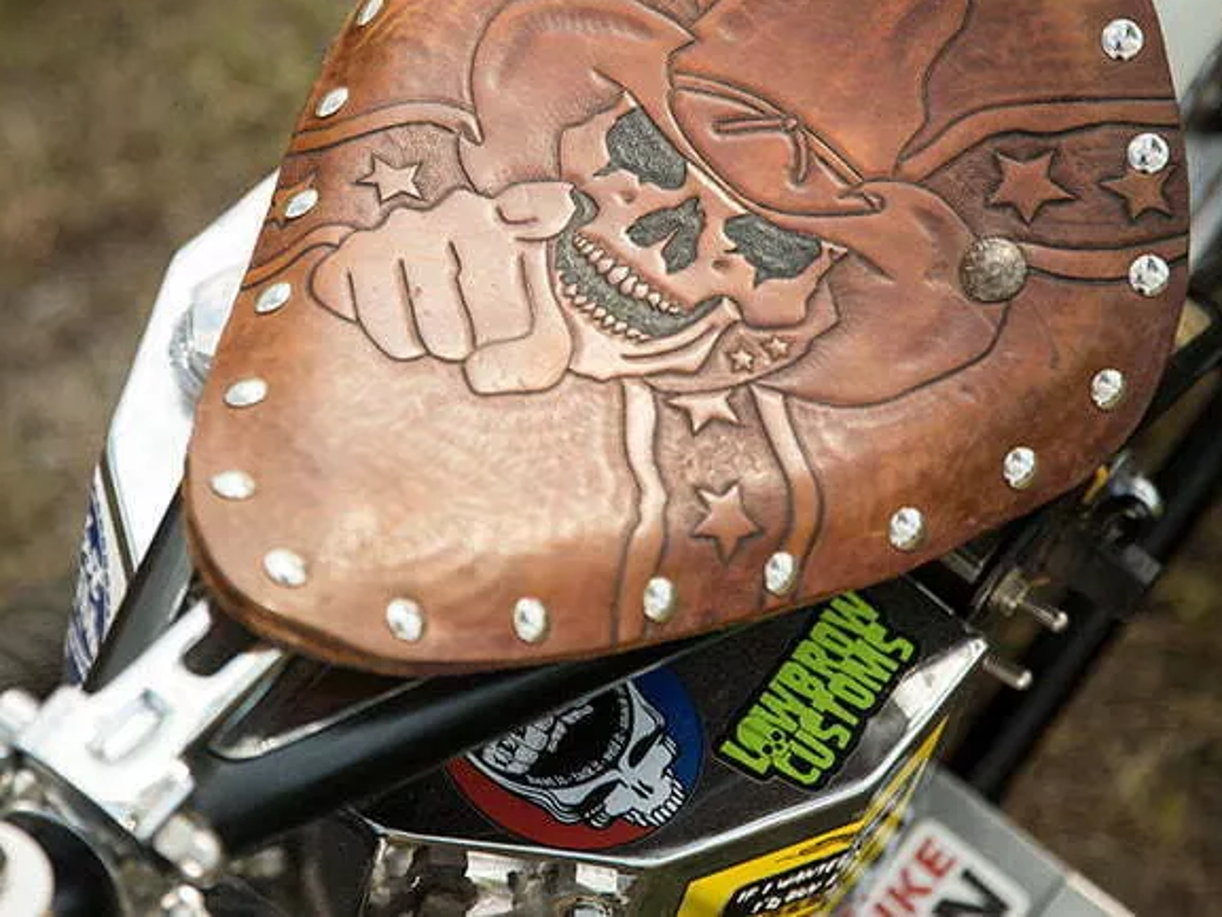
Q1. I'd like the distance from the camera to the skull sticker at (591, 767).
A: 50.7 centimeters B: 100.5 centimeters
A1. B

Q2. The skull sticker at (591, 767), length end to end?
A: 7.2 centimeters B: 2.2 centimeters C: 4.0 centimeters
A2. A

